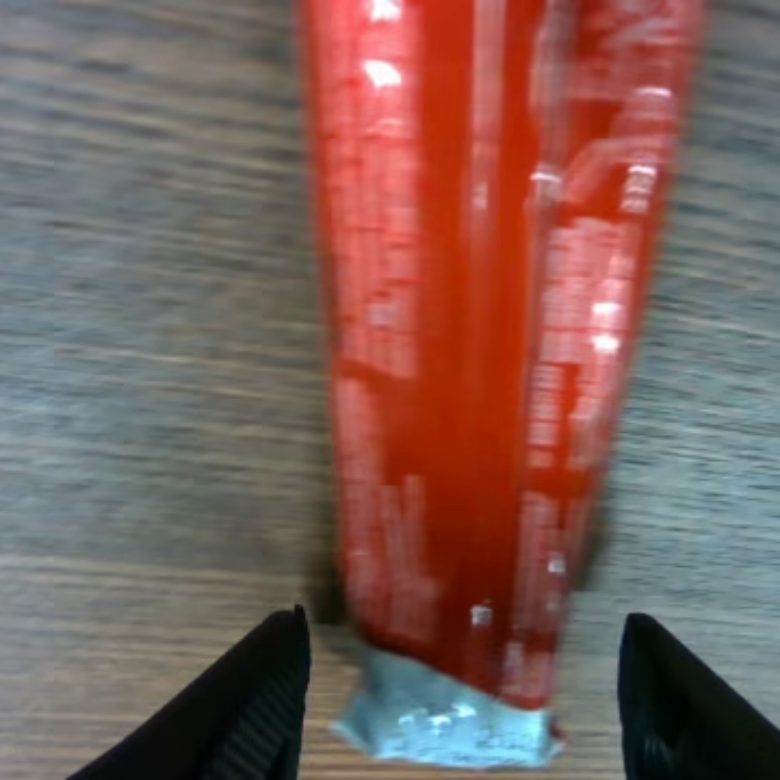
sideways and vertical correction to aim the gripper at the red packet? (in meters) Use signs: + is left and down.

-0.003, -0.067

